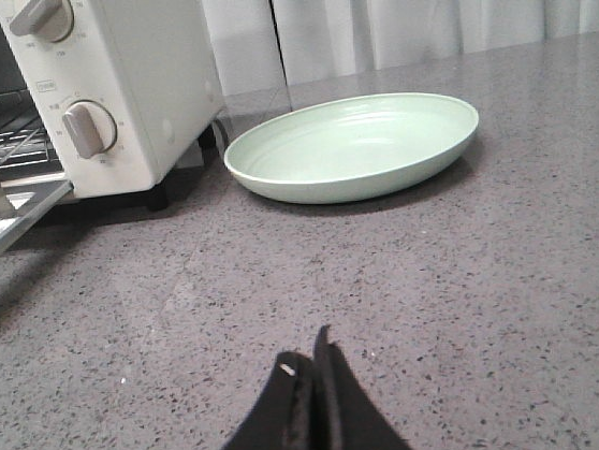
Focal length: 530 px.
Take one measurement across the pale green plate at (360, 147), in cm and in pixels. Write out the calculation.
Physical size ≈ 18.1 cm
Opposite edges: (231, 173), (477, 124)
Size in pixels = √((477 − 231)² + (173 − 124)²) = 251 px
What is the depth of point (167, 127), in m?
0.41
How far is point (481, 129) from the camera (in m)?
0.44
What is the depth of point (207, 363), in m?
0.24
